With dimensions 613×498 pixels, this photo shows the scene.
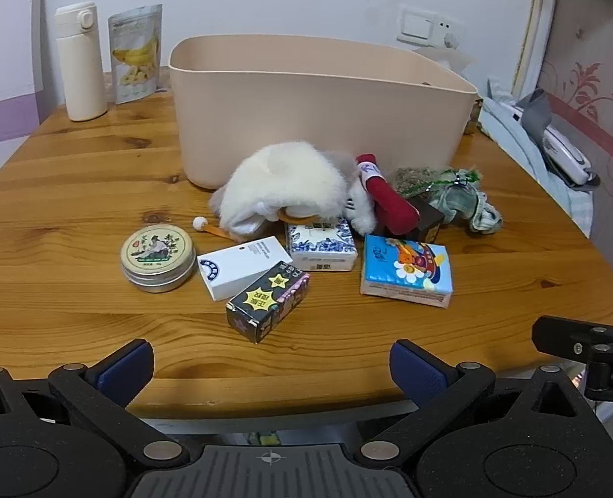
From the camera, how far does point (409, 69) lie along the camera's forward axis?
44.0 cm

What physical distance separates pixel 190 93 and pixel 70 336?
7.92 inches

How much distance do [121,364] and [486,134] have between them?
0.644 m

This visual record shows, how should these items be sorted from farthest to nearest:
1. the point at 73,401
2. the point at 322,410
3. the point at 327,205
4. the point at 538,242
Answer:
the point at 538,242, the point at 327,205, the point at 322,410, the point at 73,401

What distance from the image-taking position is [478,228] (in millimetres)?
315

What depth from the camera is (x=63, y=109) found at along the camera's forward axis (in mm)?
496

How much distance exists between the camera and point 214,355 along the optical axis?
0.210 meters

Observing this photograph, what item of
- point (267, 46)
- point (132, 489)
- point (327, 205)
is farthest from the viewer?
point (267, 46)

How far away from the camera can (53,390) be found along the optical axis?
2.92 inches

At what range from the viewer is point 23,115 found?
0.569m

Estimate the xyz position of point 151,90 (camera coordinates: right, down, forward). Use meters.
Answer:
(-0.256, -0.270, 0.542)

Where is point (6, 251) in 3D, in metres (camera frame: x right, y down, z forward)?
(-0.264, 0.001, 0.247)

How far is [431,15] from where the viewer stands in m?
0.713

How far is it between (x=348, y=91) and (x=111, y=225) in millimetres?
228

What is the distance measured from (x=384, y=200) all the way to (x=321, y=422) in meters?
0.151

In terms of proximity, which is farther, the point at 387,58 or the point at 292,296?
the point at 387,58

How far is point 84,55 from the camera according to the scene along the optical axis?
15.45 inches

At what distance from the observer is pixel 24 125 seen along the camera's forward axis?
581mm

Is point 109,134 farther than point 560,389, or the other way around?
point 109,134

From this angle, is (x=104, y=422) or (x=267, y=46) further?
(x=267, y=46)

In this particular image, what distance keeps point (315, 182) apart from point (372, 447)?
20.1 centimetres

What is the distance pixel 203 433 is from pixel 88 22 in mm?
507

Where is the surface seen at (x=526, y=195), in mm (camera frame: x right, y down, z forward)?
(292, -70, 423)
